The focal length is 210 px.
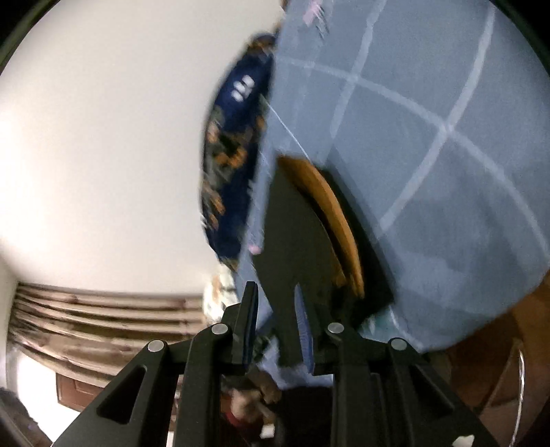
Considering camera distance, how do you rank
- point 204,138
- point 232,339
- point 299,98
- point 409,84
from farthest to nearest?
point 204,138
point 299,98
point 409,84
point 232,339

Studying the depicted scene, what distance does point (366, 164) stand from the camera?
166mm

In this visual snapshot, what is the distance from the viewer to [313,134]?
25.5cm

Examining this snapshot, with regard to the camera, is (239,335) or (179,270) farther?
(179,270)

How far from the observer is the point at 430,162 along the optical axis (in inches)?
4.06

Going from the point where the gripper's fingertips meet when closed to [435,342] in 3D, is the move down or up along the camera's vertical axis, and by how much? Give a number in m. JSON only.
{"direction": "down", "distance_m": 0.035}

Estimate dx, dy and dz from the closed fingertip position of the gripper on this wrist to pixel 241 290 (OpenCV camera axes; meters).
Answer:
(-0.135, 0.197, 0.714)

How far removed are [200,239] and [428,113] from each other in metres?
1.023

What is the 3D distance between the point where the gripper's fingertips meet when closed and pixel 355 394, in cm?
8.7

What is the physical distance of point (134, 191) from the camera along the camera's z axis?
71.9 centimetres

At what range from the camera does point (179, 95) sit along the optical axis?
19.88 inches

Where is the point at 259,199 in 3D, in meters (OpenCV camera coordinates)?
(-0.038, -0.089, 0.544)

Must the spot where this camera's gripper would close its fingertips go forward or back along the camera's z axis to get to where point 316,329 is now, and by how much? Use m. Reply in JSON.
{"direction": "back", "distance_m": 0.048}

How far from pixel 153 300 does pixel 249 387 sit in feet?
4.210

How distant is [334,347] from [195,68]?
0.701 metres

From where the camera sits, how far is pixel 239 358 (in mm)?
66

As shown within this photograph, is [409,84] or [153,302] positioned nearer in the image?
[409,84]

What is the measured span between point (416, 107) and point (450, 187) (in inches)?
2.45

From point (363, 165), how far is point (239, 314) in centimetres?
15.9

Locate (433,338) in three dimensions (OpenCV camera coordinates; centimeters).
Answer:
(10.5, 6.9, 9.6)

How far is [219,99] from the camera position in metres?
0.502

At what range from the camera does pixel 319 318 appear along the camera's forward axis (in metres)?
0.088

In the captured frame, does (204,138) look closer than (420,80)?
No

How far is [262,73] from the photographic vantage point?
41.5 cm

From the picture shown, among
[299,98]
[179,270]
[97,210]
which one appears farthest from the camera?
[179,270]

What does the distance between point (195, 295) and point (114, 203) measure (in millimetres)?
872

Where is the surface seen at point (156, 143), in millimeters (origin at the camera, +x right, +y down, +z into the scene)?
(-406, -312, 607)
